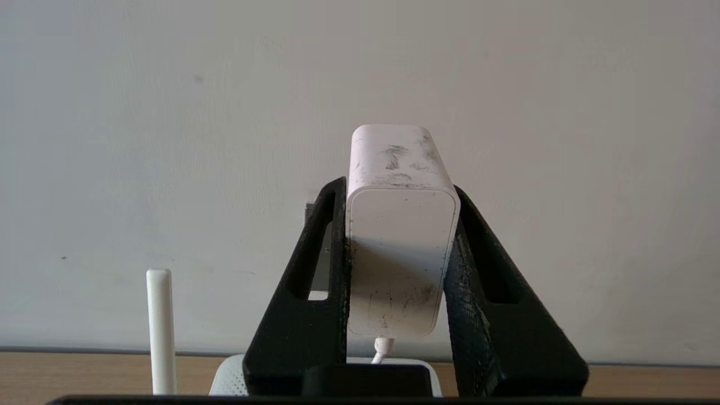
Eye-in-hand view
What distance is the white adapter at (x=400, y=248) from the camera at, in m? 0.099 m
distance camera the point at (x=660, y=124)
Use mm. 293 mm
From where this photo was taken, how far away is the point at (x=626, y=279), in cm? 37.2 cm
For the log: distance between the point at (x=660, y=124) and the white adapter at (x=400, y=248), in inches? 12.4 in
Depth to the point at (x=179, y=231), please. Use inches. 11.6 in
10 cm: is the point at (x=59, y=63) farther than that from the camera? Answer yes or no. yes
